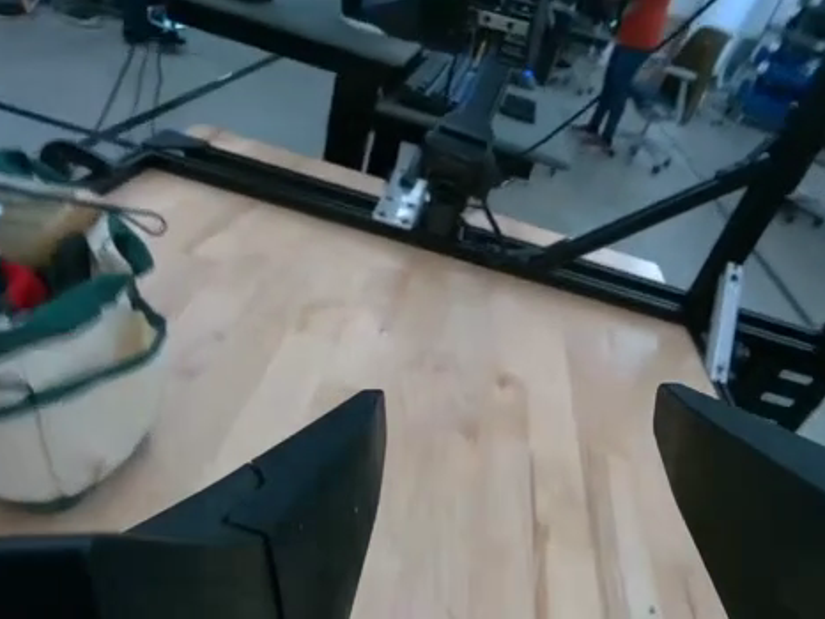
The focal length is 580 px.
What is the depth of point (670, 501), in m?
0.490
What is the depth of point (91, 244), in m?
0.322
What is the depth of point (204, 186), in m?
0.702
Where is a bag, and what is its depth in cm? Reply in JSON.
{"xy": [27, 398], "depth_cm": 27.2}
